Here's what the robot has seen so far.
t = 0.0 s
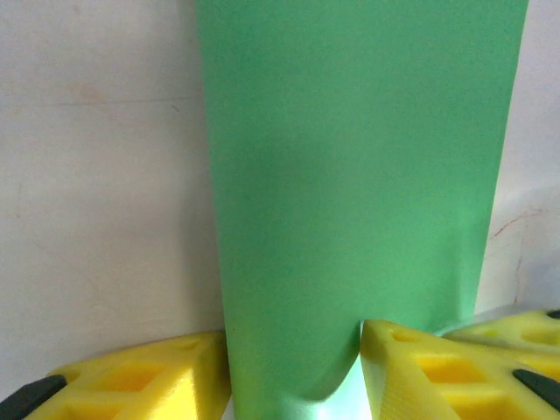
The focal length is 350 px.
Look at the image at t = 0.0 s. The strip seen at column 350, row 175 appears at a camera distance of 8.1 centimeters.
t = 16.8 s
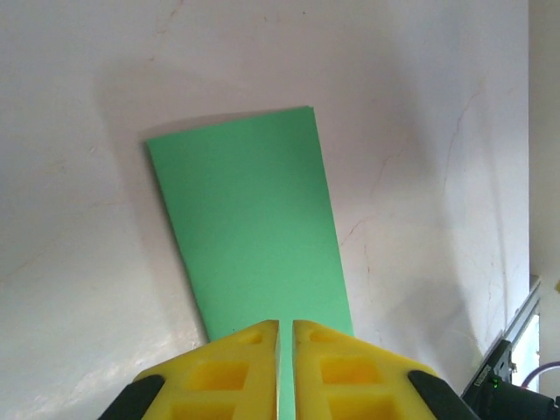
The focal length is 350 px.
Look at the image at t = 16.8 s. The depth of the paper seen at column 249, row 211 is 16.5 centimeters.
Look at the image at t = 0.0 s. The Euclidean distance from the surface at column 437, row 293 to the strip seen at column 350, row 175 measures 5.4 centimeters.
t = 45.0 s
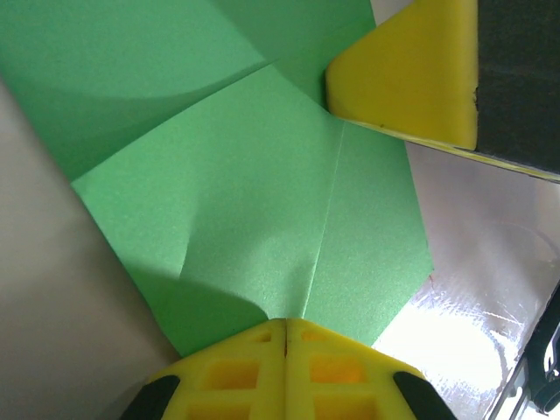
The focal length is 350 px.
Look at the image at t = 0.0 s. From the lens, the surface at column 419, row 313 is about 10.6 centimeters away.
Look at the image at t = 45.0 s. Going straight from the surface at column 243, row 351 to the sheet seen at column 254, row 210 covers 3.3 centimeters.
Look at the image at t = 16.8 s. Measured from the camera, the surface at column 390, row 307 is 26.0 centimeters away.
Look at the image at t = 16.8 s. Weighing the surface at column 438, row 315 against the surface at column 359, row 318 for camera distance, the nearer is the surface at column 359, row 318.
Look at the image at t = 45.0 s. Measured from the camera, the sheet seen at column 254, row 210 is 8.5 centimeters away.
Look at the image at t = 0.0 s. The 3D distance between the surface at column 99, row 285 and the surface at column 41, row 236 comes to 1.5 centimeters.
